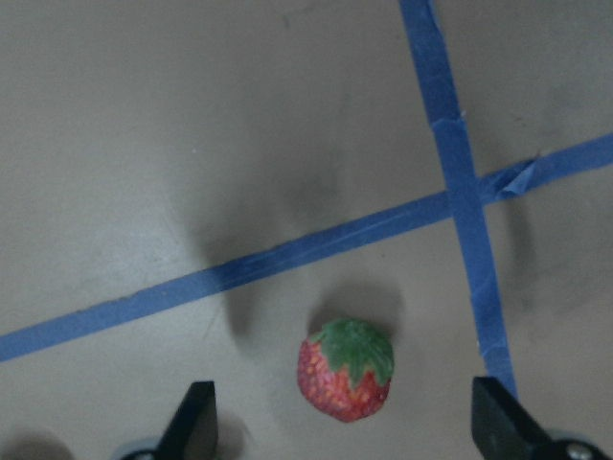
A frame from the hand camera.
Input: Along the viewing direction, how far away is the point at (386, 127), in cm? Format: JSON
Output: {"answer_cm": 13.5}
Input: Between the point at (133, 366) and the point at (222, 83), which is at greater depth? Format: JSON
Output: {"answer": "point at (133, 366)"}
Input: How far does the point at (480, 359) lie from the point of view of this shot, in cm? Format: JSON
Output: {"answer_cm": 16.7}
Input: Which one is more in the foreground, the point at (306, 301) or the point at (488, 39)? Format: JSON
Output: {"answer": "point at (488, 39)"}
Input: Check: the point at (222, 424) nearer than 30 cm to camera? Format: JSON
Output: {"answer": true}
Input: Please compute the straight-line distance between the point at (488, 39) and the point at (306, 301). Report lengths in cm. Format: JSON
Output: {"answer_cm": 9.9}
